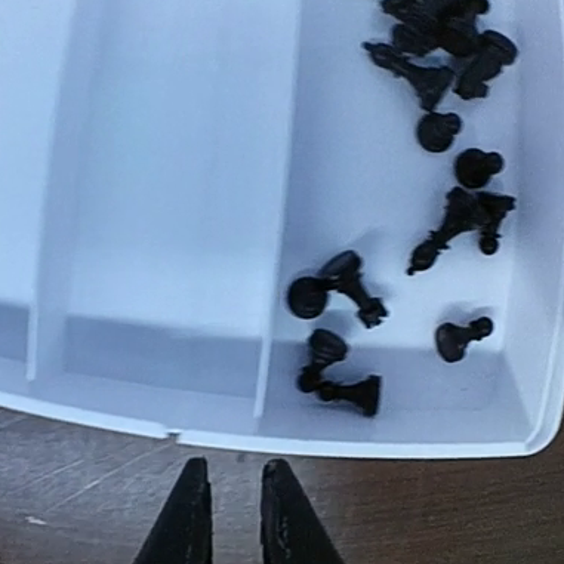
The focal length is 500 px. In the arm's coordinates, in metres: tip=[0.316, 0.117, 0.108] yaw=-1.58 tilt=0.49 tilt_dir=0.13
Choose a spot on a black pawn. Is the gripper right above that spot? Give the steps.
Black pawn: at (452, 336)
Spot straight below the gripper: (252, 373)
Gap right in the image ≈ 0.076 m
Gap up in the image ≈ 0.012 m
Image right, in the arm's axes = (cos(yaw), sin(yaw)) = (cos(-1.58), sin(-1.58)) = (-0.009, -1.000)
Image up, in the arm's axes = (-sin(yaw), cos(yaw)) = (1.000, -0.009)
Move = gap right × image right + gap up × image up = 0.076 × (-0.009, -1.000) + 0.012 × (1.000, -0.009) = (0.011, -0.076) m
New position = tip + move = (0.316, 0.117) + (0.011, -0.076) = (0.327, 0.041) m
Length of the move = √(0.011² + (-0.076)²) = 0.077 m
Lined up (within 0.02 m)? 0.077 ≥ 0.02, so no
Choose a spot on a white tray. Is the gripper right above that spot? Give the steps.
White tray: at (136, 122)
Spot straight below the gripper: (252, 373)
Gap right in the image ≈ -0.043 m
Gap up in the image ≈ 0.098 m
Image right, in the arm's axes = (cos(yaw), sin(yaw)) = (cos(-1.58), sin(-1.58)) = (-0.009, -1.000)
Image up, in the arm's axes = (-sin(yaw), cos(yaw)) = (1.000, -0.009)
Move = gap right × image right + gap up × image up = -0.043 × (-0.009, -1.000) + 0.098 × (1.000, -0.009) = (0.098, 0.042) m
New position = tip + move = (0.316, 0.117) + (0.098, 0.042) = (0.414, 0.159) m
Length of the move = √(0.098² + 0.042²) = 0.107 m
Lined up (within 0.02 m)? 0.107 ≥ 0.02, so no
